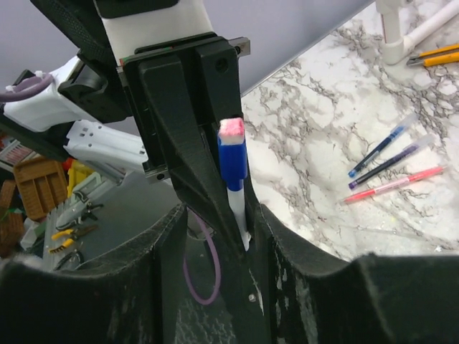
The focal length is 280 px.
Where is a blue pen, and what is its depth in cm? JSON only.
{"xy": [412, 118], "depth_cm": 44.7}
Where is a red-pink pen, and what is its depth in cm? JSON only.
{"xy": [419, 175], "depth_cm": 39.9}
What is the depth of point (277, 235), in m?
0.097
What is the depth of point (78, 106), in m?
0.282
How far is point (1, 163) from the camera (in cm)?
202.8
